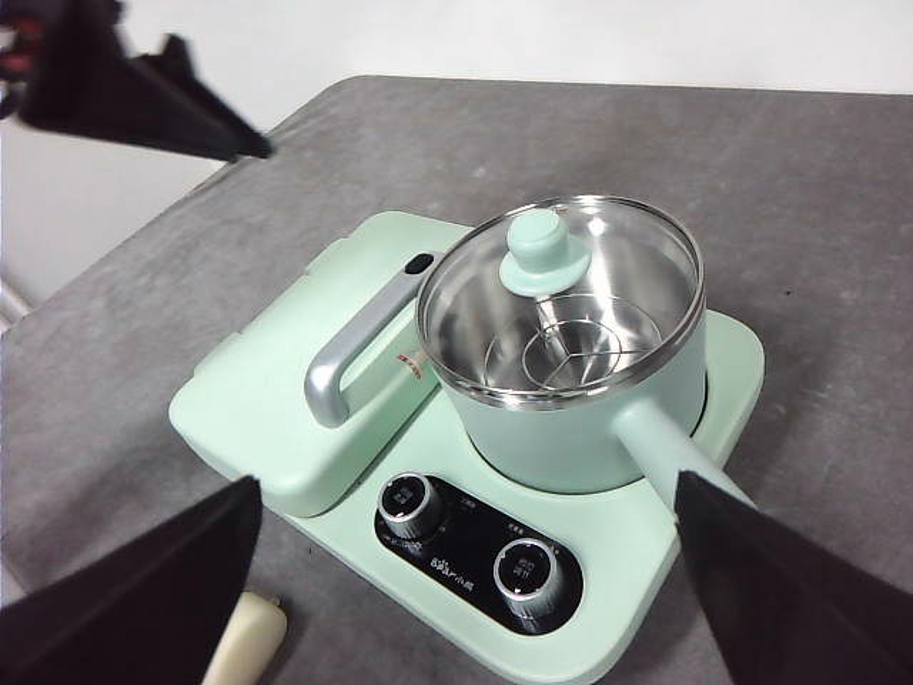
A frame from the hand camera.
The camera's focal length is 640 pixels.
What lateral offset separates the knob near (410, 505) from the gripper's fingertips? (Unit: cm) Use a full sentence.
With respect to the gripper tips, the lateral displacement of the knob near (410, 505) is 3 cm left.

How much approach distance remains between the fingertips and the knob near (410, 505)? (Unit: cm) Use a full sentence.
The axial distance from the jaws to the knob near (410, 505) is 20 cm.

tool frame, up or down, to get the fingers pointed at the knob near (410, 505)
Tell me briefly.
Move down.

